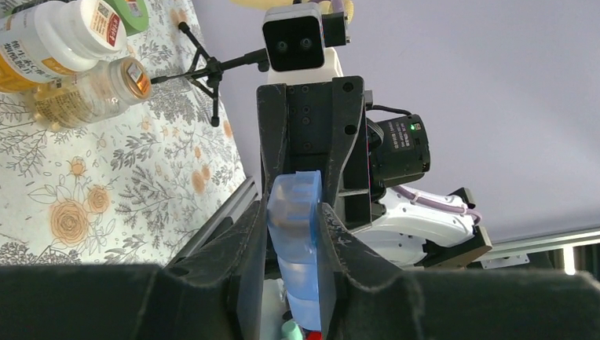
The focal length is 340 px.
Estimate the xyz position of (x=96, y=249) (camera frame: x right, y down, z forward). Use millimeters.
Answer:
(-198, 77, 324)

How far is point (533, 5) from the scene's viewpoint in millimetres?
666

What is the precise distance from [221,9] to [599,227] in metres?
0.983

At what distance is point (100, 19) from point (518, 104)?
2.568 ft

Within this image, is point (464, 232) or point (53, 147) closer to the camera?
point (53, 147)

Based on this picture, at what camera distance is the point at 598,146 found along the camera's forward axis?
730 millimetres

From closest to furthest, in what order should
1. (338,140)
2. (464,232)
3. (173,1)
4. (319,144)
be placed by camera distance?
(338,140) → (319,144) → (464,232) → (173,1)

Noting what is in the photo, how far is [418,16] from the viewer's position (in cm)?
69.7

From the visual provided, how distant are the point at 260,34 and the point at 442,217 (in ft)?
1.764

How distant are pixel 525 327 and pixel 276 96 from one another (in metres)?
0.211

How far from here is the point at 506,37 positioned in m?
0.689

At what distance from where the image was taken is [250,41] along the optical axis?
741 mm

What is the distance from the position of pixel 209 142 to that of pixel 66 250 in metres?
0.365

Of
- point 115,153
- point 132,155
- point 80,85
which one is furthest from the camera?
point 132,155

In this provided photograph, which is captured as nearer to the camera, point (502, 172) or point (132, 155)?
point (132, 155)

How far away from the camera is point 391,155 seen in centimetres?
30.0

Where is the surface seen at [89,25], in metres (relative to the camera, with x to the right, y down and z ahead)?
(-0.145, -0.099, 0.226)

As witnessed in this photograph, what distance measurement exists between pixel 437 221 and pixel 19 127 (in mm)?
455

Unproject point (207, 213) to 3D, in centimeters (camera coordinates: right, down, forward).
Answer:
(-15.6, 7.4, 56.8)

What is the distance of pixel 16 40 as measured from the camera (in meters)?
0.226

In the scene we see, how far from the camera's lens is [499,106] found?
729 mm

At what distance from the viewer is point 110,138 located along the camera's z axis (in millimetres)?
376

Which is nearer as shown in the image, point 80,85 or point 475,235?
point 80,85
